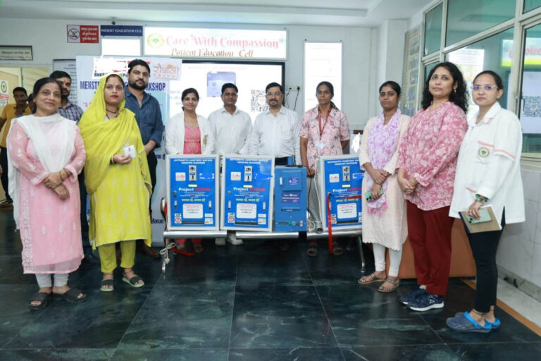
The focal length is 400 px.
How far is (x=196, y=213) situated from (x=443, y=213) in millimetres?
1920

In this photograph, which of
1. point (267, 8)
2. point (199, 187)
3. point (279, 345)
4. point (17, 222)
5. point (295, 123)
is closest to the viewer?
point (279, 345)

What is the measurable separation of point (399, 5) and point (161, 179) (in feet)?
12.3

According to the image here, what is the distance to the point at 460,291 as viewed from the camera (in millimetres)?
2918

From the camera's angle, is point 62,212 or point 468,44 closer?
point 62,212

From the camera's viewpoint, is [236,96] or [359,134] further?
[359,134]

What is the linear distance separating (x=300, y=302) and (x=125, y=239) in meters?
1.34

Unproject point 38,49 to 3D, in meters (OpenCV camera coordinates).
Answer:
(-3.59, -2.03, 6.12)

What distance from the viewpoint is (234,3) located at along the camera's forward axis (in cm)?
545

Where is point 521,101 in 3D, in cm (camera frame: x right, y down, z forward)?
(202, -64, 318)

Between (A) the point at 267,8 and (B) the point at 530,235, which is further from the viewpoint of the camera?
(A) the point at 267,8

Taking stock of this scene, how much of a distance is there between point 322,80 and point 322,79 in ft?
0.21

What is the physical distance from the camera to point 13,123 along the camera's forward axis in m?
2.53

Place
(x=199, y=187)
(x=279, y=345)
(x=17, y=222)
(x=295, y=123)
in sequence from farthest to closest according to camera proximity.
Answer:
1. (x=295, y=123)
2. (x=199, y=187)
3. (x=17, y=222)
4. (x=279, y=345)

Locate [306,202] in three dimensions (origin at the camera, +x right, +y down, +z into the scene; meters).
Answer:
(0.30, 0.18, 3.37)

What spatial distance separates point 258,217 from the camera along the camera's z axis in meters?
3.35

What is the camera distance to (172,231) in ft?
10.9

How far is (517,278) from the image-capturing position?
2977 mm

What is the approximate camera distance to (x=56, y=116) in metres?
2.61

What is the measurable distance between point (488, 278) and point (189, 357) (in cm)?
169

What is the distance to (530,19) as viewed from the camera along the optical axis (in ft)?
10.1

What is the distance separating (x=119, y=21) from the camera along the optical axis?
608 centimetres

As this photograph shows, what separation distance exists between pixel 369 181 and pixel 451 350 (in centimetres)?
128
